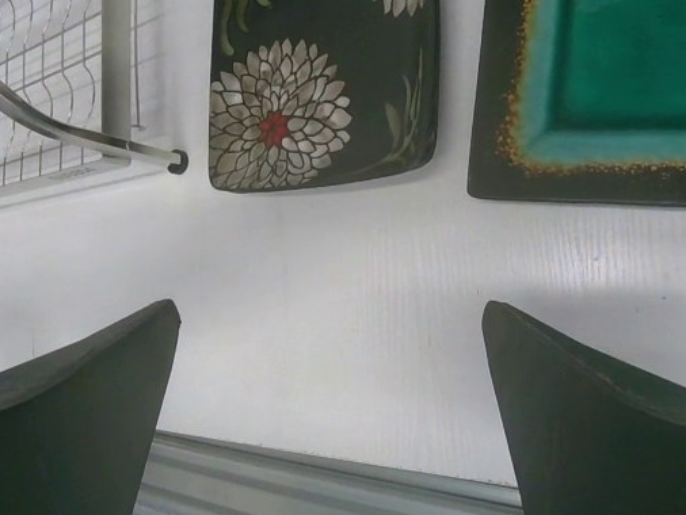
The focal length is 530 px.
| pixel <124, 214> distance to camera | 54.4 centimetres |
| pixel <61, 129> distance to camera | 39.3 centimetres |
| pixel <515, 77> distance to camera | 32.0 centimetres |
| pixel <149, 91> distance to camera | 52.7 centimetres |
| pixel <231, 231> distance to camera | 46.2 centimetres |
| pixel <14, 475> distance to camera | 7.4 centimetres |
